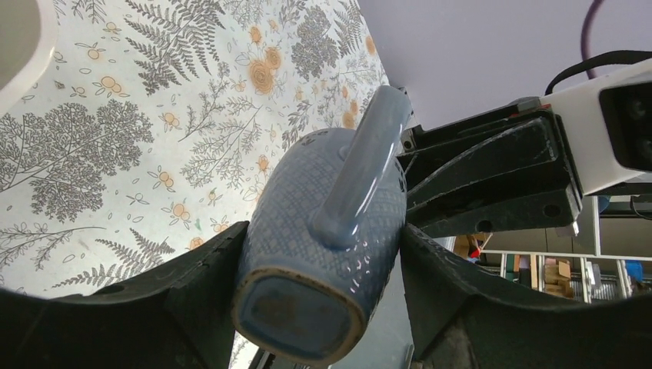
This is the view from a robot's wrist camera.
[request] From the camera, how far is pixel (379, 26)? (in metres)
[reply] 0.756 m
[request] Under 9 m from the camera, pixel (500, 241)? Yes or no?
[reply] Yes
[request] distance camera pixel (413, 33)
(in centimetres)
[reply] 75.7 cm
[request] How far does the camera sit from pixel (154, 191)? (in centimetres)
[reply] 31.8 cm
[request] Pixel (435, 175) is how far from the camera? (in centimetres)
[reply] 18.0 cm
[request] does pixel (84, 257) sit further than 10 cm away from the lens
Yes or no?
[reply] Yes
